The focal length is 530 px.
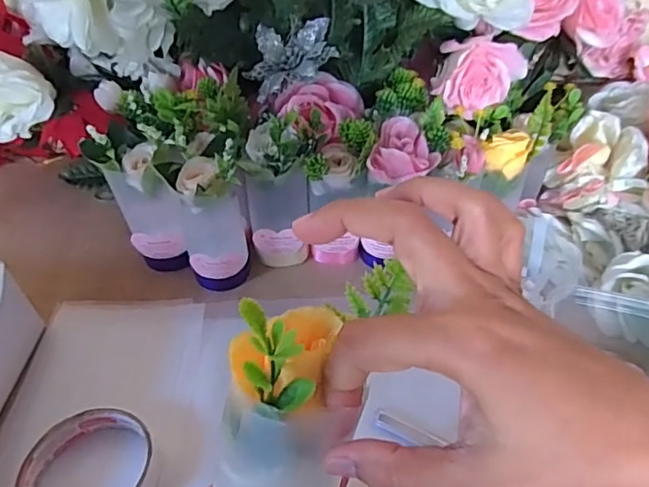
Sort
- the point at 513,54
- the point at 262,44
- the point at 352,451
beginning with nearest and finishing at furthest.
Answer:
the point at 352,451 < the point at 513,54 < the point at 262,44

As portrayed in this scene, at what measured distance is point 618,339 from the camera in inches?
17.77

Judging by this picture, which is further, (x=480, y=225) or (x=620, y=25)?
(x=620, y=25)

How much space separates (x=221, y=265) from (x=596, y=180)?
0.36 meters

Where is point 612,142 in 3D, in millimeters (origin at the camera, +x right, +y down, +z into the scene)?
(282, -99, 486)

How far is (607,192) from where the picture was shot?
48.3 cm

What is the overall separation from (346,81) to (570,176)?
24.0cm

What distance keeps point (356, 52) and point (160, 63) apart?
0.18 meters

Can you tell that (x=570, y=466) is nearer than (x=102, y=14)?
Yes

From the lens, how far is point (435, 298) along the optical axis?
0.627 ft

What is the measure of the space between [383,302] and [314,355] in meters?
0.04

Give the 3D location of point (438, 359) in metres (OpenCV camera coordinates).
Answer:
(0.039, 0.039, 0.174)

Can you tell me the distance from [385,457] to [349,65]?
0.39 metres

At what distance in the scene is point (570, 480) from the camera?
0.561 ft

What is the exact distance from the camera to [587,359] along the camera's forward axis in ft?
0.61

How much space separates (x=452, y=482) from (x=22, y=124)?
45.0 centimetres

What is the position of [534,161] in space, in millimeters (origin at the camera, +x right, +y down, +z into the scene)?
(209, -81, 501)

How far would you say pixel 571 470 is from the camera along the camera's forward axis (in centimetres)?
17.0

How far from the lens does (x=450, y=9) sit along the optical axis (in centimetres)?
37.1

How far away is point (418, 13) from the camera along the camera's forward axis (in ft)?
1.36

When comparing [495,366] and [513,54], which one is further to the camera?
[513,54]

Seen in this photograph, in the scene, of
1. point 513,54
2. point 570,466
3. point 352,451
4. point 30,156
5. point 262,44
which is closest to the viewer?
point 570,466

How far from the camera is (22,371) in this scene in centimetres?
44.3
